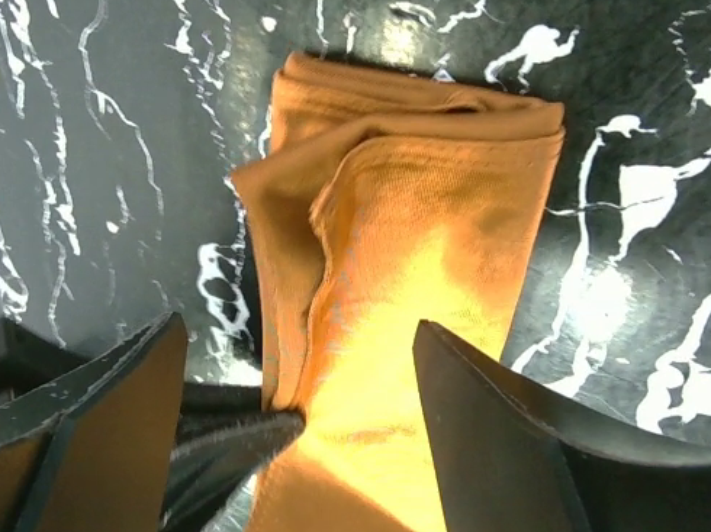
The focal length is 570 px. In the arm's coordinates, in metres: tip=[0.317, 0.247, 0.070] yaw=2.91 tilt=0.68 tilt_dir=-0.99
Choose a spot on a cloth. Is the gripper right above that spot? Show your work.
Cloth: at (396, 199)
Spot straight below the gripper: (364, 270)
Gap right in the image ≈ 0.009 m
Gap up in the image ≈ 0.025 m
Image right, in the arm's axes = (cos(yaw), sin(yaw)) = (cos(2.91), sin(2.91)) = (-0.973, 0.230)
Image up, in the arm's axes = (-sin(yaw), cos(yaw)) = (-0.230, -0.973)
Move = gap right * image right + gap up * image up = 0.009 * (-0.973, 0.230) + 0.025 * (-0.230, -0.973) = (-0.015, -0.022) m
Goal = tip + move = (0.317, 0.247) + (-0.015, -0.022) = (0.302, 0.225) m
Distance to move = sqrt((-0.015)^2 + (-0.022)^2) = 0.027 m
Lined up (within 0.02 m)? 0.027 >= 0.02, so no
